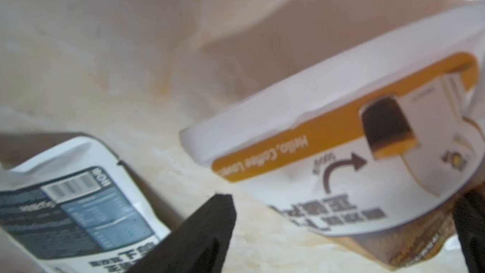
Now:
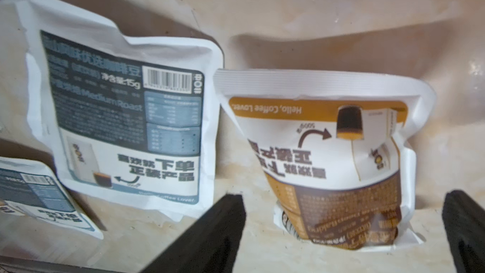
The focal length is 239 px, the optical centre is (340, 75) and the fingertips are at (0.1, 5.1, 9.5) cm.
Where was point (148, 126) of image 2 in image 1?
[88, 231]
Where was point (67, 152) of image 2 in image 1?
out of view
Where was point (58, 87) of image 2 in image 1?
[9, 231]
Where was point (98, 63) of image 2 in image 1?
[9, 202]
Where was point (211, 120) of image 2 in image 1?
[140, 201]
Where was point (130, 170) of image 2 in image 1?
[108, 270]
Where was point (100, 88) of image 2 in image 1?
[29, 219]
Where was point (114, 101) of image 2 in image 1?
[47, 224]
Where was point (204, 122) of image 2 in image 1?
[135, 205]
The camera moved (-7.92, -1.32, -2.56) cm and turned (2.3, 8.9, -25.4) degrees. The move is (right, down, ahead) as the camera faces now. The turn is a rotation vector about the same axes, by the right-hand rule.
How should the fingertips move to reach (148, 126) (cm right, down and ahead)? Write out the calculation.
Same point in image 1: (88, 231)
Lens distortion: small
Corrected for the turn = (88, 231) rotated by (-2.3, -8.9, 25.4) degrees = (-75, 117)
Disparity in x = -75 - 148 = -223 px
Pixels from centre = -75 - 340 = -415 px
Depth = (focal length × move right - pixels from centre × move ahead) / disparity = (239 × (-7.92) - (-415) × (-2.56)) / (-223) = (-1892.88 - 1062.4) / (-223) = -2955.28 / (-223) = 13.3 cm
Right of the camera ≈ -10.8 cm
Down from the camera ≈ 2.6 cm
Offset = (right, down, depth) - fingertips = (-10.8, 2.6, 13.3) - (0.1, 5.1, 9.5) = (-10.9, -2.5, 3.8) cm
Between the fingers? no
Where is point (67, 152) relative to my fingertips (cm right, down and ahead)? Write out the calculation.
Same point in image 1: out of view, so can't triangulate
Depth by eye ≈ 14.9 cm
Right of the camera ≈ -17.1 cm
Down from the camera ≈ 4.5 cm
Offset = (right, down, depth) - fingertips = (-17.1, 4.5, 14.9) - (0.1, 5.1, 9.5) = (-17.2, -0.6, 5.4) cm
Between the fingers? no
